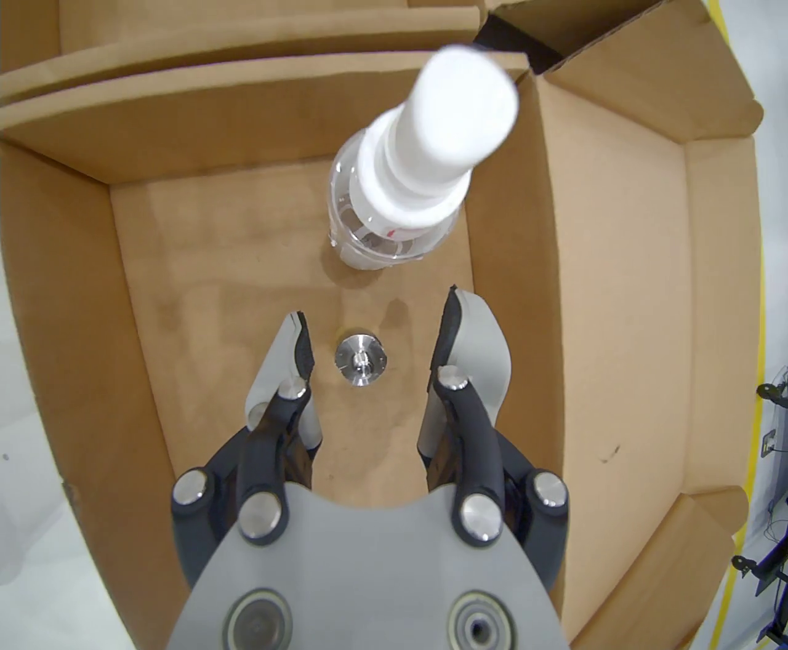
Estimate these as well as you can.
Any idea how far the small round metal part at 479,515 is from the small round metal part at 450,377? 39 mm
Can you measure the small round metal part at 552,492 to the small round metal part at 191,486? 86 mm
